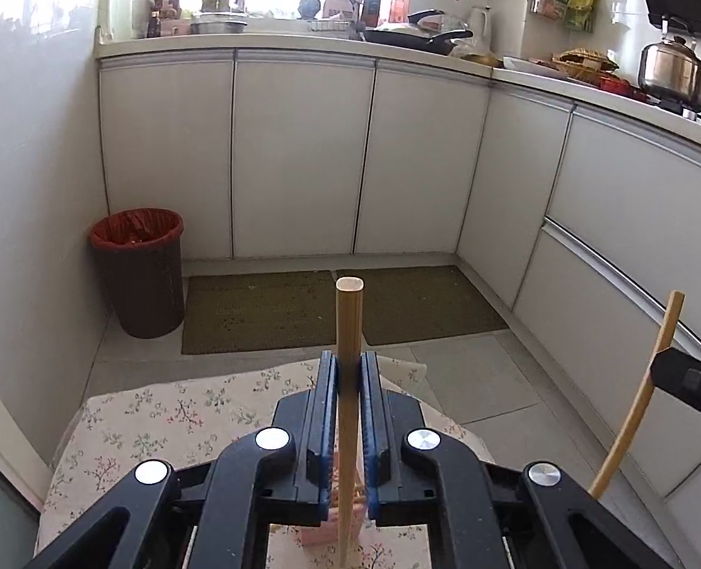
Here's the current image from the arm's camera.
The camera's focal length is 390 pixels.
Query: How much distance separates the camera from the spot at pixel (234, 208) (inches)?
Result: It's 44.4 in away.
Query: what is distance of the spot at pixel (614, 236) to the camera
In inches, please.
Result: Around 28.5 in.
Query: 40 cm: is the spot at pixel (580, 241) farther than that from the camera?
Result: yep
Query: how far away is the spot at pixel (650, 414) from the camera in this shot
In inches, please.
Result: The depth is 24.4 in.
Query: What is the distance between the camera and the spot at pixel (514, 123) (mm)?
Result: The depth is 1024 mm.
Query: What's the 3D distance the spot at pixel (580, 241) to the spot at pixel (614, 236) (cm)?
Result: Close to 11.2 cm.
